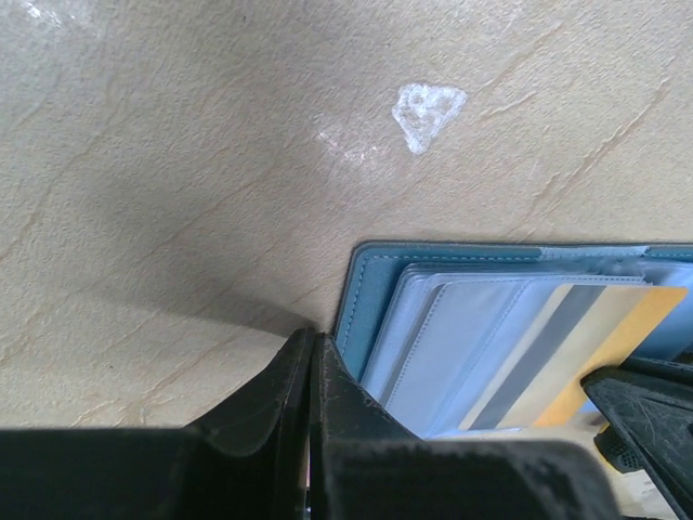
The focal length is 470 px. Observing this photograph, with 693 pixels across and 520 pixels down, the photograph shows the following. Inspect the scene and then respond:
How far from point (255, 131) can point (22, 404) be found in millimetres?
121

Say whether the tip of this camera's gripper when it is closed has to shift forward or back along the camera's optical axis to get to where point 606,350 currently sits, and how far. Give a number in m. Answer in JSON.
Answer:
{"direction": "forward", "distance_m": 0.025}

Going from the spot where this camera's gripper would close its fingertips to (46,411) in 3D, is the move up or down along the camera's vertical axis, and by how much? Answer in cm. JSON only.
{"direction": "down", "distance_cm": 2.5}

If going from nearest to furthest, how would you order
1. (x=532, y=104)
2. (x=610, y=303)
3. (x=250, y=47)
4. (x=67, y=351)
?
(x=250, y=47) → (x=532, y=104) → (x=67, y=351) → (x=610, y=303)

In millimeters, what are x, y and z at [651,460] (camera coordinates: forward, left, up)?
(177, -117, -77)

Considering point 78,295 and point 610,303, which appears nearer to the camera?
point 78,295

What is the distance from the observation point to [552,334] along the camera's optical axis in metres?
0.159

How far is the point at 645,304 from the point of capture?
0.159m

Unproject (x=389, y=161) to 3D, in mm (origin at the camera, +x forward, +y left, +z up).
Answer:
(114, -10, 24)

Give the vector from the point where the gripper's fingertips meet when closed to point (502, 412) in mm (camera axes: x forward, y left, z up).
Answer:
(39, -73, -36)

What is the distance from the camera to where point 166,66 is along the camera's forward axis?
0.290 ft

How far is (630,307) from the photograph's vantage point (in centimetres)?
15.8

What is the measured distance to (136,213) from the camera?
0.109m

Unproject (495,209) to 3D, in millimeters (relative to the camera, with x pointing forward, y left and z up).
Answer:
(132, -42, 14)

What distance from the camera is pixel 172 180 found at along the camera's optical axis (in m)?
0.105

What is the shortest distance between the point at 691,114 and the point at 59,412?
0.688 ft

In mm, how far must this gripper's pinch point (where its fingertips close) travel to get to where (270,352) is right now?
17

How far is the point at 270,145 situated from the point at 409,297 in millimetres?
62

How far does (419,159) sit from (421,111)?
1.3cm

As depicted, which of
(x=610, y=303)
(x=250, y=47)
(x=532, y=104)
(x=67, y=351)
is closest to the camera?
(x=250, y=47)

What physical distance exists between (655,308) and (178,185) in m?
0.159

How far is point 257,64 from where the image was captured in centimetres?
9.2

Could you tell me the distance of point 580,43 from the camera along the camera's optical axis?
0.104 m

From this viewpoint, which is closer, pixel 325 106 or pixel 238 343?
pixel 325 106

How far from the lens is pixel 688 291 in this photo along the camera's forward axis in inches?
6.64

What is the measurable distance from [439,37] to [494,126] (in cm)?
2.7

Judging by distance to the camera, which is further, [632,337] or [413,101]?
[632,337]
